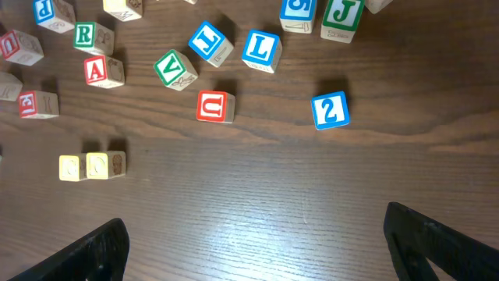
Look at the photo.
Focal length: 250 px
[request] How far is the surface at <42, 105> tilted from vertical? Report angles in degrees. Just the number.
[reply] 1
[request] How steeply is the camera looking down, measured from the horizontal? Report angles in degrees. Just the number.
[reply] 76
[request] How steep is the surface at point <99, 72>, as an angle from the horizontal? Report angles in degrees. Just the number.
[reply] 0
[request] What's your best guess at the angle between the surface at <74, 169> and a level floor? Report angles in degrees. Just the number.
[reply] 2
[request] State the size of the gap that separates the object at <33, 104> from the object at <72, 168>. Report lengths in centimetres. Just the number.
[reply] 6
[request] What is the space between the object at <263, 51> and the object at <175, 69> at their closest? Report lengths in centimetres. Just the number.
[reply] 6
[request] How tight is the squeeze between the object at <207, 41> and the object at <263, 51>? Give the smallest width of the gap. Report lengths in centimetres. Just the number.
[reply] 2
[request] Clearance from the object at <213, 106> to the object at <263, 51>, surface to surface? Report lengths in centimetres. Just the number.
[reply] 3
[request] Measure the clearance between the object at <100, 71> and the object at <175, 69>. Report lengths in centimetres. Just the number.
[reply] 6
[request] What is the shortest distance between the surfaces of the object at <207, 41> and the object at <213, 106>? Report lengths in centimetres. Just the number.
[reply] 3
